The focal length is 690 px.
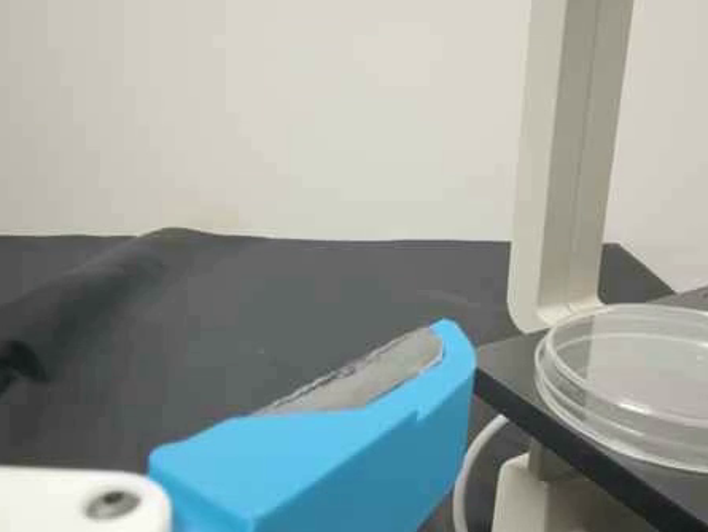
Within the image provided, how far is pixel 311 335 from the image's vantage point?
2.464 ft

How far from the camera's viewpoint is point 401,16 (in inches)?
38.20

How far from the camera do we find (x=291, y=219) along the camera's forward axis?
109.0 cm

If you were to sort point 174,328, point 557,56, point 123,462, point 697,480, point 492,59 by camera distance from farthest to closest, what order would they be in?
point 492,59, point 174,328, point 123,462, point 557,56, point 697,480

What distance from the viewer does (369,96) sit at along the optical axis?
1013mm

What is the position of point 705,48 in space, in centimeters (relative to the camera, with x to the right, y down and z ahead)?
(47.0, -29.1, 92.0)

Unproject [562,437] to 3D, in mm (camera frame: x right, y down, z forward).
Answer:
(69, 56, 230)

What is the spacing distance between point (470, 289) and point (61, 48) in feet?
2.27

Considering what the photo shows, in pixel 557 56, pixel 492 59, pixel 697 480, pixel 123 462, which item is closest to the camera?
pixel 697 480

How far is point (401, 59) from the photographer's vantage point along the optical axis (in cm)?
99.1

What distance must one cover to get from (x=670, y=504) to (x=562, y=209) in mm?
161

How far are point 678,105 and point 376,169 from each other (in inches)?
17.00

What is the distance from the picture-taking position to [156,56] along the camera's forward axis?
1020 mm

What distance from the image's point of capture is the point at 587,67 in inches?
12.09

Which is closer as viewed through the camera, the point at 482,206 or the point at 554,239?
the point at 554,239

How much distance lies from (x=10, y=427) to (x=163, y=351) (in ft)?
0.57

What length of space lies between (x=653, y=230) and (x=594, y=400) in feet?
2.85

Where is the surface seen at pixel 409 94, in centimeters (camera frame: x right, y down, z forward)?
(8.2, -25.1, 100.7)

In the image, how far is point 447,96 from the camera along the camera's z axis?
100.3 cm

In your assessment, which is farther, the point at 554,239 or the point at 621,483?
the point at 554,239

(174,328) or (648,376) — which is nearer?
(648,376)

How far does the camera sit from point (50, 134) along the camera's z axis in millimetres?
1077

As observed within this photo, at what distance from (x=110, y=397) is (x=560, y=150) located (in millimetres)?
469
